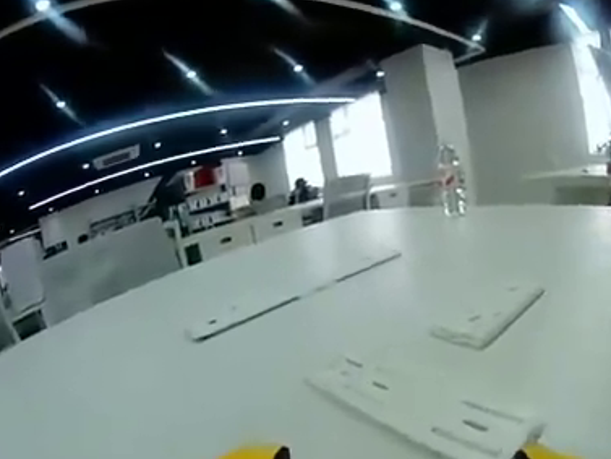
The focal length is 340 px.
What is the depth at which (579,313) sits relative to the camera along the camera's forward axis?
6.99 inches

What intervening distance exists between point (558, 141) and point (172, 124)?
5750 mm

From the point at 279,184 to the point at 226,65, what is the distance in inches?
121.66

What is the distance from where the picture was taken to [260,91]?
4.964 metres

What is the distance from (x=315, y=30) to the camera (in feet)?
11.436

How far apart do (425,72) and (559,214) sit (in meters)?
3.915

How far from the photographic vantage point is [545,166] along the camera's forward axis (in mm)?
3698

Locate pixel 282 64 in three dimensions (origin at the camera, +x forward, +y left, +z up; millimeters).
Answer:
(4207, 415, 2195)

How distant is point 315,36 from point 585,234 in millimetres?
4003

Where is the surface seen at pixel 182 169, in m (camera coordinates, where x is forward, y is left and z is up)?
(6.693, 2.571, 1.278)

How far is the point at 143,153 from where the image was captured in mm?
5769

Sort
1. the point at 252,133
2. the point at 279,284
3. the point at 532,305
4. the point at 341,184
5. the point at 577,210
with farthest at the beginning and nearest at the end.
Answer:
1. the point at 252,133
2. the point at 341,184
3. the point at 577,210
4. the point at 279,284
5. the point at 532,305

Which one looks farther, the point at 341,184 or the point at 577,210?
the point at 341,184

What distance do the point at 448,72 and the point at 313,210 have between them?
2840 mm

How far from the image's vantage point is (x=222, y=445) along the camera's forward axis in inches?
6.13

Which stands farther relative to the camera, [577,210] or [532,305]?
[577,210]

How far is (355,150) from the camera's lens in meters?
5.808

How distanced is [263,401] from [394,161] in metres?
4.545

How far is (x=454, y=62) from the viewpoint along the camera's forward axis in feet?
14.327

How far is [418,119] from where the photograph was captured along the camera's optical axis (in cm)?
400.2

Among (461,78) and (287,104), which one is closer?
(461,78)

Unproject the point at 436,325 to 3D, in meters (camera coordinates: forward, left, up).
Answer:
(0.225, -0.093, -0.068)

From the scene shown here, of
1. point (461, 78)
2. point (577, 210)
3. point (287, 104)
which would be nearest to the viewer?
point (577, 210)
